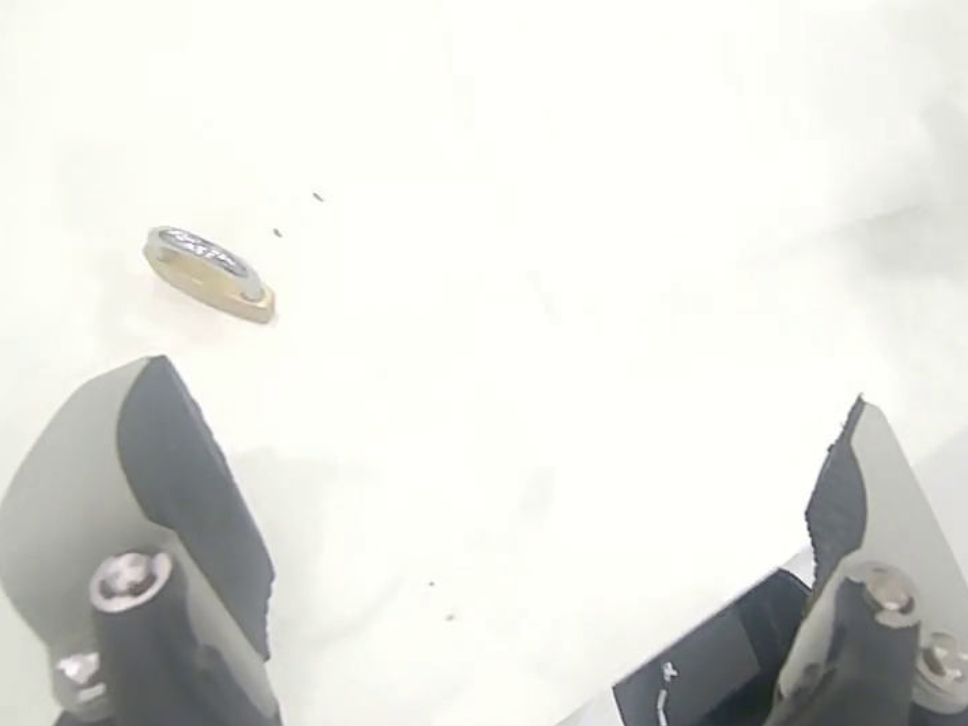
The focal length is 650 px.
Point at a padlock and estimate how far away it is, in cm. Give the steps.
Location: (210, 276)
Opposite edges: (145, 241), (275, 306)
Span in pixels = √((275 - 145)² + (306 - 241)²) = 145 px
Physical span ≈ 5.1 cm
Depth = focal length · physical span / span in pixels = 650 · 5.1 / 145 = 22.9 cm
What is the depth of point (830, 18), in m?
0.402
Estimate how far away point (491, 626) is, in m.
0.288
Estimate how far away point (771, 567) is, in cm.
35.0
